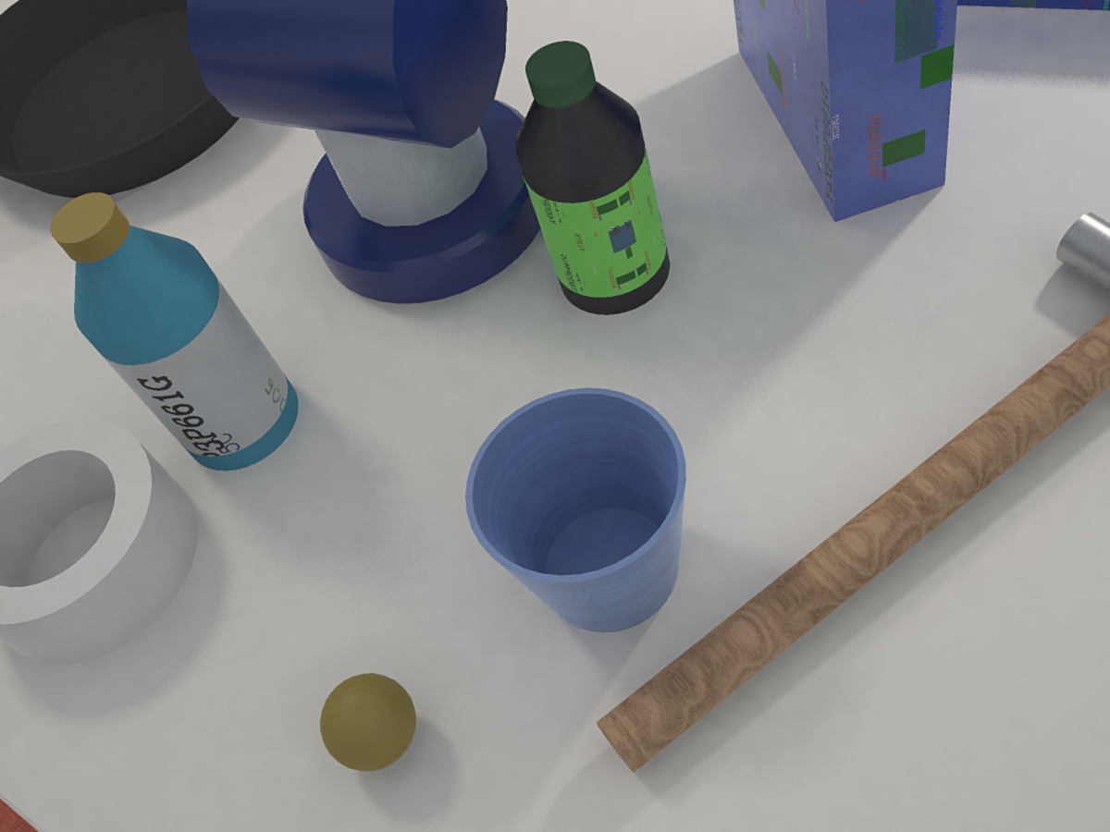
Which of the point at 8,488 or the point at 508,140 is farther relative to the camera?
the point at 508,140

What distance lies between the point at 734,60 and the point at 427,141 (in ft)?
0.803

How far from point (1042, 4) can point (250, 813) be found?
1.999 ft

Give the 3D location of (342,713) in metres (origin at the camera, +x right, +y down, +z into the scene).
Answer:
(-0.088, 0.123, 0.479)

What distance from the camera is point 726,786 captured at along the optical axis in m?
0.468

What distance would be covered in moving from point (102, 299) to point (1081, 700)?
1.463 ft

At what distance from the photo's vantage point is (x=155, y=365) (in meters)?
0.542

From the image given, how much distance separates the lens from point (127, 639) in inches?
22.37

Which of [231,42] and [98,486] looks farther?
[98,486]

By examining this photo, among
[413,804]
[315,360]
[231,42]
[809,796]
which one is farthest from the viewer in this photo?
[315,360]

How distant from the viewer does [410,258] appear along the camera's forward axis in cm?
62.7

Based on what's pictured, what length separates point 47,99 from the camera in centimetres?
84.6

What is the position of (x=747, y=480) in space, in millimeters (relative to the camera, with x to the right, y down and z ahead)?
(90, 30, 544)

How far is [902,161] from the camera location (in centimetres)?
59.5

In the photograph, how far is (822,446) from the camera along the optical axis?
1.790 feet

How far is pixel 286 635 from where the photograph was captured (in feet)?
1.813

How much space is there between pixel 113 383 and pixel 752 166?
388mm

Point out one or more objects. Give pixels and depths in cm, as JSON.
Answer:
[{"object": "bottle", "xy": [175, 336], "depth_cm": 53.4}]
